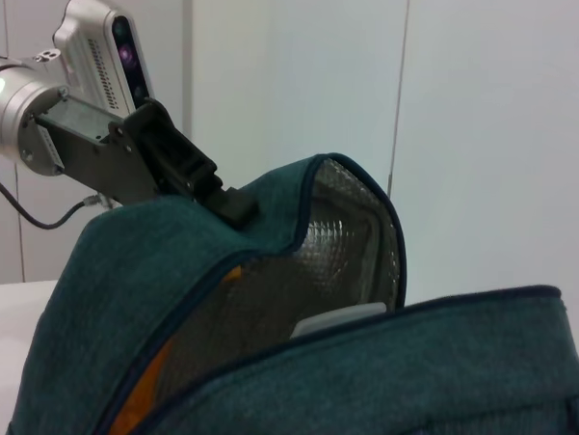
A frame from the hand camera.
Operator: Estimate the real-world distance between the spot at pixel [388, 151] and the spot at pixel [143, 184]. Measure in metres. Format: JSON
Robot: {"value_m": 0.328}
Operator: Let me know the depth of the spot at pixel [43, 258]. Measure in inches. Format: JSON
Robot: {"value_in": 53.8}
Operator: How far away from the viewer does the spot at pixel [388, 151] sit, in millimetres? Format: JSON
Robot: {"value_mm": 602}
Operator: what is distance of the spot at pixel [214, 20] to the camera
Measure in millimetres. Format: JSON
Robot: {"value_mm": 1045}
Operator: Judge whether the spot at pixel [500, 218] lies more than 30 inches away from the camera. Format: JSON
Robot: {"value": false}
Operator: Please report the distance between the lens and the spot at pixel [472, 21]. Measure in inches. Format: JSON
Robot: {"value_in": 19.1}
